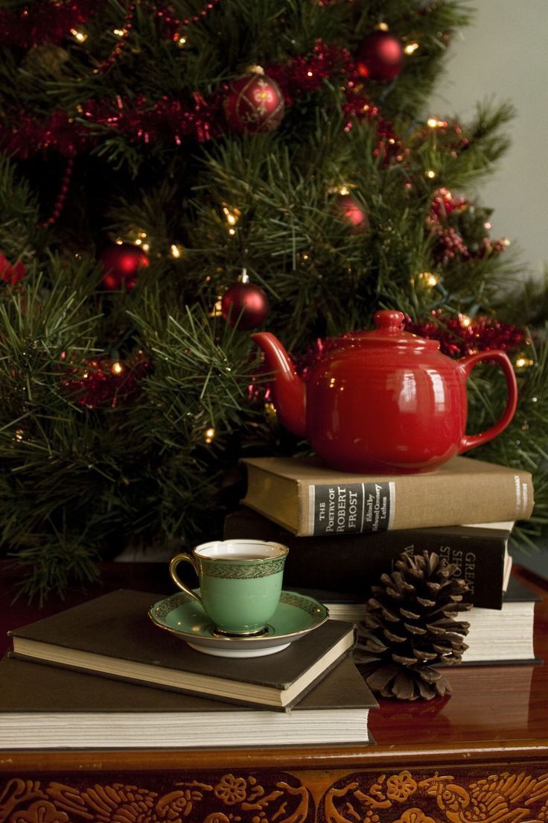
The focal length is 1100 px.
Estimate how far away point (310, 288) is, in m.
1.200
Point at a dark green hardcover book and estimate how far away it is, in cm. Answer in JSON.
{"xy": [381, 555], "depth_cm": 96.8}
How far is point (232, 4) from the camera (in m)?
1.167
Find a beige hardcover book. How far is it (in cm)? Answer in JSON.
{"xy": [384, 496], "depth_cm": 95.9}
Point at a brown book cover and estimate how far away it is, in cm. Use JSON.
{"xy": [171, 658], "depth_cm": 81.7}
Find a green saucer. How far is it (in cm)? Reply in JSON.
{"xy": [211, 642], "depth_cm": 82.1}
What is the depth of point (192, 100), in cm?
119.5
